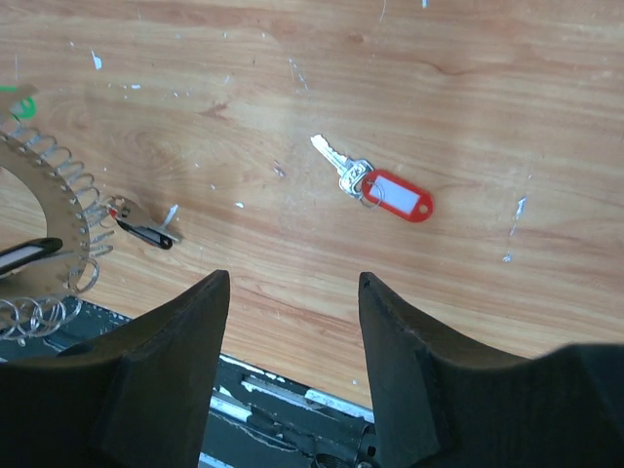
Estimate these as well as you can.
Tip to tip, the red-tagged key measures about 4.9 centimetres.
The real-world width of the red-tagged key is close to 2.1 centimetres.
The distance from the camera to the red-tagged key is 24.8 centimetres.
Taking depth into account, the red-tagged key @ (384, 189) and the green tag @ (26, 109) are 32.6 centimetres apart.
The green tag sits 33.7 centimetres from the camera.
